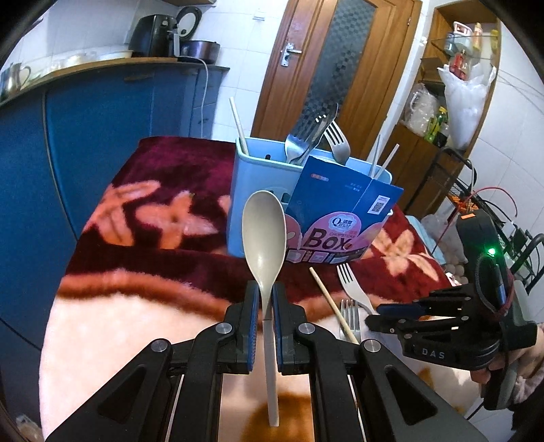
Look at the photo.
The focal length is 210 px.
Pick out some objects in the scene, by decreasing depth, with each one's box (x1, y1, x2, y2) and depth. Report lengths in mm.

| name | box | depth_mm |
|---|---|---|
| white plastic bag | [404, 83, 438, 137] | 811 |
| metal fork | [337, 263, 376, 314] | 224 |
| metal fork | [324, 120, 351, 165] | 216 |
| metal fork | [340, 299, 361, 343] | 196 |
| blue cardboard package | [285, 157, 403, 264] | 185 |
| wooden chopstick | [309, 267, 359, 344] | 173 |
| light blue plastic container | [226, 138, 392, 257] | 158 |

